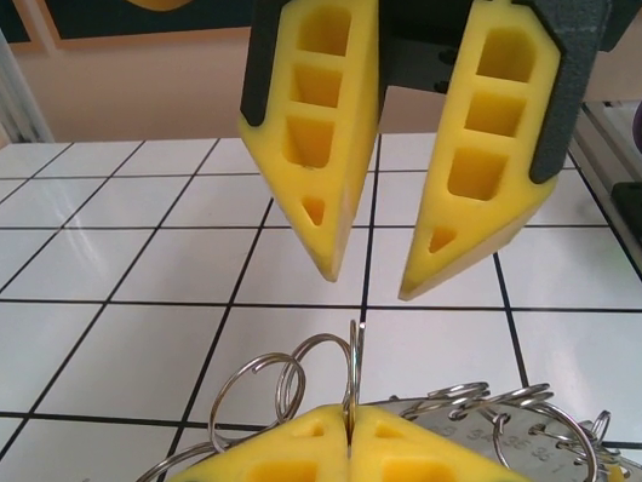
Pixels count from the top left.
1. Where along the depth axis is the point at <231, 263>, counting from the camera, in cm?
40.0 centimeters.
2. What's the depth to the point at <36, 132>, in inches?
28.6 inches.
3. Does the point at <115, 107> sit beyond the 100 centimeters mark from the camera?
No.
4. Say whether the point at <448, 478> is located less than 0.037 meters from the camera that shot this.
No.
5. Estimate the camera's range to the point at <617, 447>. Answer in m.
0.237 meters.
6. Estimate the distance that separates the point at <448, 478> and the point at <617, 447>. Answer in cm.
22.9 centimeters.
